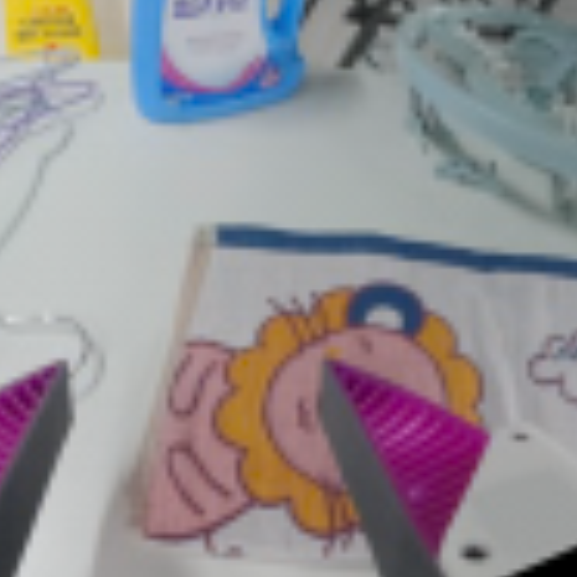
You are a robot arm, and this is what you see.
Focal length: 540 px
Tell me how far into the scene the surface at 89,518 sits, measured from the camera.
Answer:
approximately 8.2 inches
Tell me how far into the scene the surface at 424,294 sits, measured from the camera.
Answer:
approximately 12.1 inches
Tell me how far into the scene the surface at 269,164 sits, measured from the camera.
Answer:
approximately 15.5 inches
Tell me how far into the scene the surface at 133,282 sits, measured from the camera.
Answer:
approximately 11.9 inches
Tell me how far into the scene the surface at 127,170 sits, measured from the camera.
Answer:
approximately 14.6 inches
